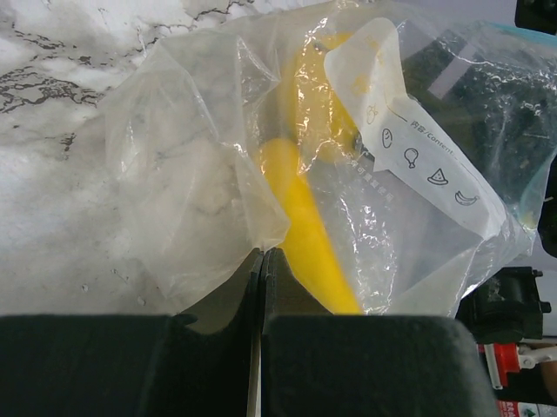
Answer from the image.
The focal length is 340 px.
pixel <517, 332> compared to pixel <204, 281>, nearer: pixel <204, 281>
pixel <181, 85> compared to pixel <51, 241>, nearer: pixel <51, 241>
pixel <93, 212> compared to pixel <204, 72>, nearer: pixel <93, 212>
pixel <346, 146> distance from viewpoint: 20.4cm
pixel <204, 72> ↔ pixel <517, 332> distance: 44.0cm
